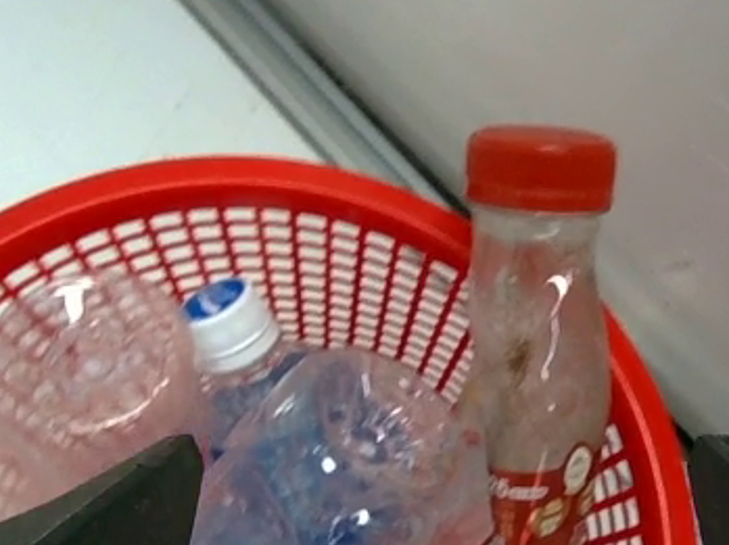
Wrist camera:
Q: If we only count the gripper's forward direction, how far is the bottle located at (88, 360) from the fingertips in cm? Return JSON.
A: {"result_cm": 6.9}
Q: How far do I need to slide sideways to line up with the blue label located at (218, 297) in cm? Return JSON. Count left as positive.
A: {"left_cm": 7.6}
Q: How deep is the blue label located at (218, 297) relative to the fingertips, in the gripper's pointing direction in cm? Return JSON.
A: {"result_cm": 10.9}
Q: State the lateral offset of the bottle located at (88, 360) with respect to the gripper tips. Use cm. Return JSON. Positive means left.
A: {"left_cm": 10.2}
